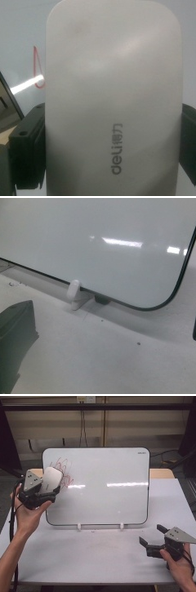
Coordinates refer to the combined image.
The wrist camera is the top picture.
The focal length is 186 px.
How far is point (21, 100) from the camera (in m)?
0.15
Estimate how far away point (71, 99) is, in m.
0.08
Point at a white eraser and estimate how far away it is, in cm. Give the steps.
Pixel: (112, 106)
Edges: (46, 102), (181, 102)
Span in pixels = 181 - 46 = 135 px
Physical span ≈ 6.0 cm
Depth = focal length × physical span / span in pixels = 186 × 6.0 / 135 = 8.3 cm
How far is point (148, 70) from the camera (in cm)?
7.9
